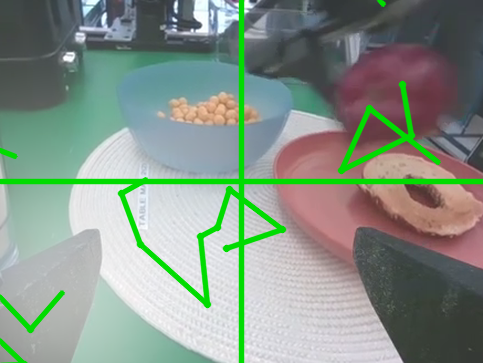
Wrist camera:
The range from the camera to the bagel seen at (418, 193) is 12.7 in.
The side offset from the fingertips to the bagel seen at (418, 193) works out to 7.6 in to the right.
